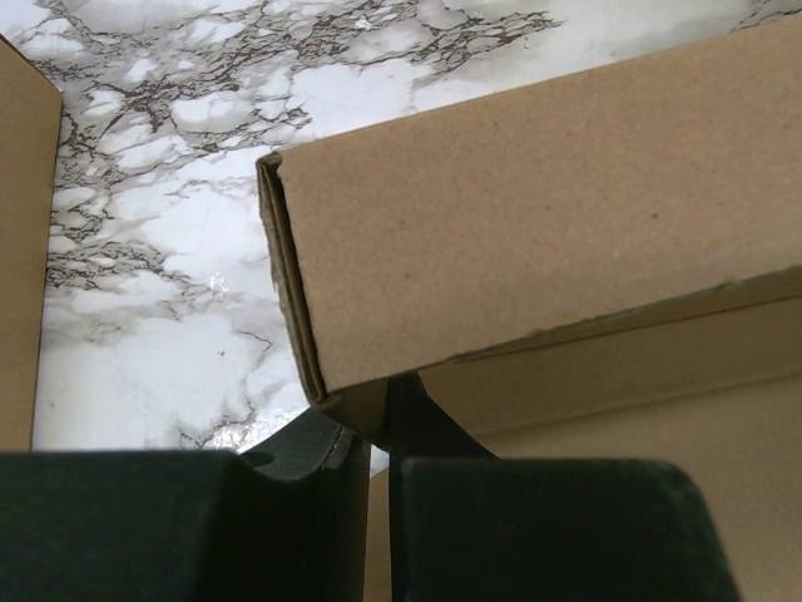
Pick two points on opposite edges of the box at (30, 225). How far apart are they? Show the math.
Real size: about 16.5 cm
Endpoints: (30, 64), (30, 439)
Apparent size = 439 - 64 = 375 px
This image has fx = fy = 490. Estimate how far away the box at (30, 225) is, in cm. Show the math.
Depth = focal length * real size / apparent size = 490 * 16.5 / 375 = 21.6 cm
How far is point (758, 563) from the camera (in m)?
0.157
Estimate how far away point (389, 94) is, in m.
0.221
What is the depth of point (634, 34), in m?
0.217
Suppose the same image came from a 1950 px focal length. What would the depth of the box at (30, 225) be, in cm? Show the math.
Depth = focal length * real size / apparent size = 1950 * 16.5 / 375 = 85.8 cm
